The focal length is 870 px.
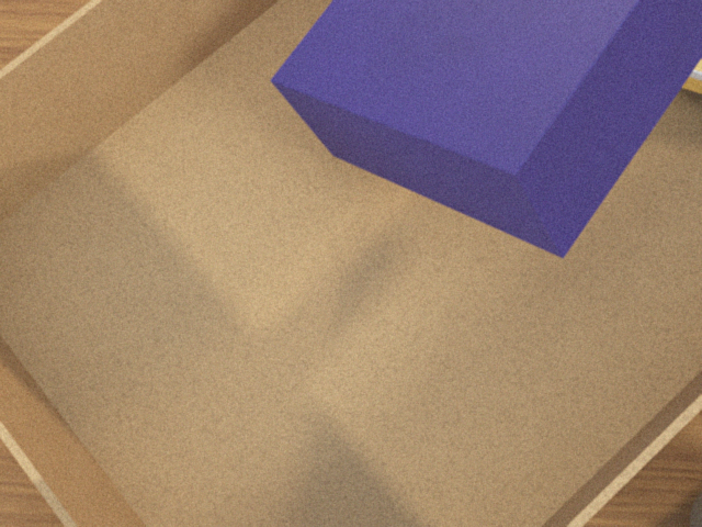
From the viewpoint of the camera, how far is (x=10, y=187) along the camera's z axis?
58.8 centimetres

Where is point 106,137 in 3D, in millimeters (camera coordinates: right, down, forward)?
(-174, -90, 623)

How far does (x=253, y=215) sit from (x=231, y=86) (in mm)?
102

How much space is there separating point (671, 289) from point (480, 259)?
0.12m

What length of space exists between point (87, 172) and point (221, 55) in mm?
129

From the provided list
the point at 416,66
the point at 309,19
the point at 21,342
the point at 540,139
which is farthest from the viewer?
the point at 309,19

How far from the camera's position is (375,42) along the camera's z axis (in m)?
0.48

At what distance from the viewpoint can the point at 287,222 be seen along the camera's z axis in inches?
23.31

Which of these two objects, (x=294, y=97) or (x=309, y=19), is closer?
(x=294, y=97)

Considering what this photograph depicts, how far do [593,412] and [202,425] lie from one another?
0.804 feet

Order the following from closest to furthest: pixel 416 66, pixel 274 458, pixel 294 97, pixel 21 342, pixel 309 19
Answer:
pixel 416 66
pixel 294 97
pixel 274 458
pixel 21 342
pixel 309 19

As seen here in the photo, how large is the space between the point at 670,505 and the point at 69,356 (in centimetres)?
38.9

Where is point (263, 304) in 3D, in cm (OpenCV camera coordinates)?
(-5.8, 2.7, 57.5)

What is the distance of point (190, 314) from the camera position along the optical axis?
578 mm

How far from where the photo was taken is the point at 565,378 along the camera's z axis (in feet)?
1.79

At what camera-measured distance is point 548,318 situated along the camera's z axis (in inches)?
21.93

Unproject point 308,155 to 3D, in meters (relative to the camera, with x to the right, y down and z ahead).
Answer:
(-0.029, -0.075, 0.606)

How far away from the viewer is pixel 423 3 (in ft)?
1.56

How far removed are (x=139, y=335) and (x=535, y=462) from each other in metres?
0.27

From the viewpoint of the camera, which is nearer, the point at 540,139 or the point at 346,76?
the point at 540,139

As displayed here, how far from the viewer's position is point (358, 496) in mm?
533

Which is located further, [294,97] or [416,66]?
[294,97]

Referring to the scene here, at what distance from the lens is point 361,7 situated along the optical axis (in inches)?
19.63
